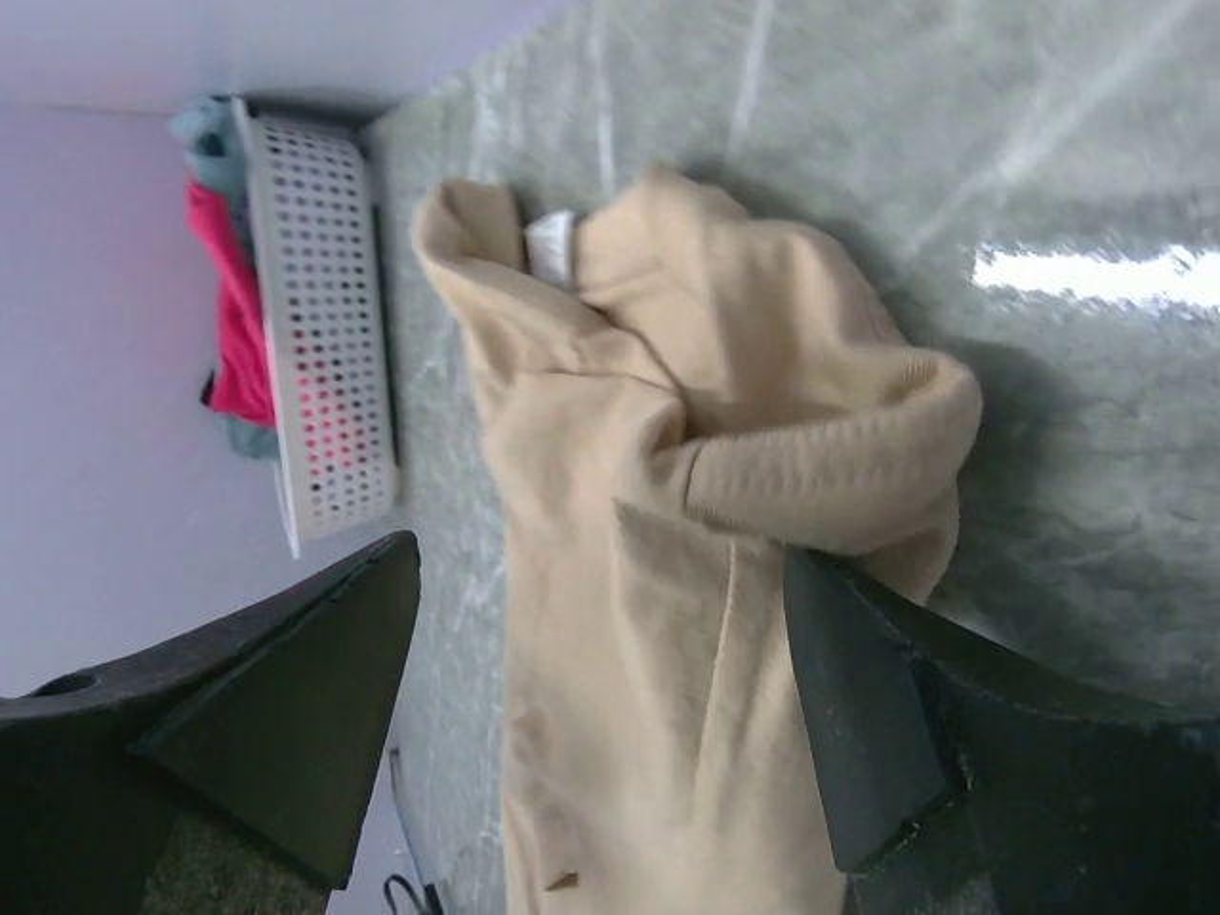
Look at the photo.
To reach the white basket at pixel (x=311, y=201), which way would the cloth at pixel (x=710, y=408) need to slide across the image, right or left? -> Left
To land on the white basket at pixel (x=311, y=201), should the cloth at pixel (x=710, y=408) move up or down on screen? -> Up
Is the white basket at pixel (x=311, y=201) skinnier than 0.03 metres? Write 1 for yes and 0 for no. -> 0
Does the white basket at pixel (x=311, y=201) lie farther from the camera than the cloth at pixel (x=710, y=408), or closer to it? -> Farther
